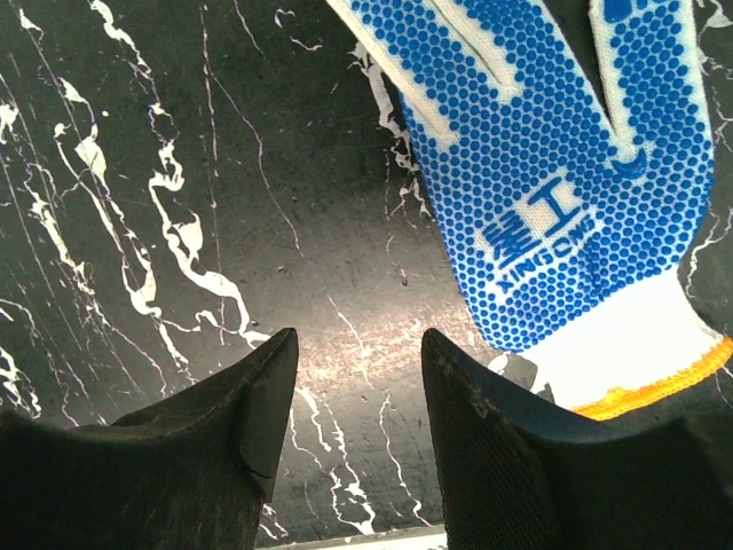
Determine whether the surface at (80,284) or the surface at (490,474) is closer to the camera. the surface at (490,474)
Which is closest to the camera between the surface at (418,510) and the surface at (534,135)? the surface at (534,135)
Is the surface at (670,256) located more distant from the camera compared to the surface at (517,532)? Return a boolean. true
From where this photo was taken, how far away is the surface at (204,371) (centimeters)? 25.0 cm
